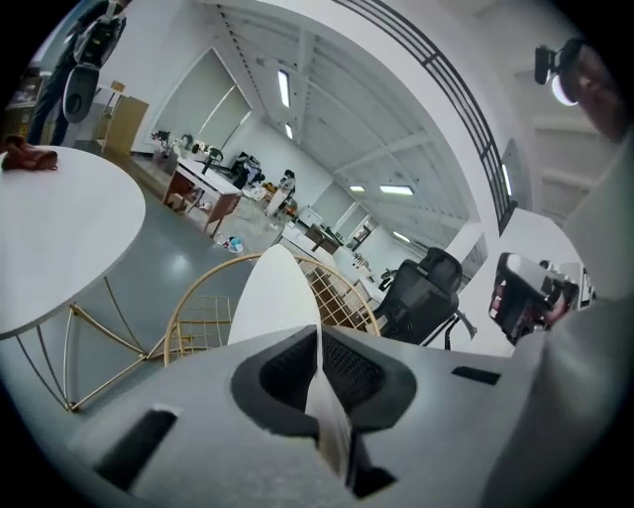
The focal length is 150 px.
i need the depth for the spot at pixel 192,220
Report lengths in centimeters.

About 143.3 cm

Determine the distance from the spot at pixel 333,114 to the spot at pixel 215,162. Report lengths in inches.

About 161.1 in

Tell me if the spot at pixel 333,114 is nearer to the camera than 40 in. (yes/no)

No

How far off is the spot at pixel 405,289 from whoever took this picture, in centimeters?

About 82.4 cm

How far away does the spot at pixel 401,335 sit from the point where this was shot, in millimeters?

About 740 mm

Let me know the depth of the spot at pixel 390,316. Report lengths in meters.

About 0.848 m

